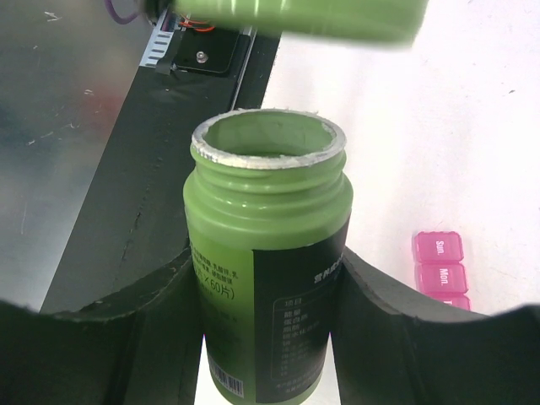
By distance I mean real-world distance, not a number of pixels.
1. what is distance between the spot at (x=490, y=108) and the spot at (x=381, y=288)
Tell me briefly.
Just about 14.4 inches.
2. how far away is the spot at (x=381, y=288) from the camera in this shot
Tell me briefly.
Close to 3.5 inches.
3. What's the camera's distance to the spot at (x=18, y=121)? Tell me briefly.
Estimated at 15.7 inches.
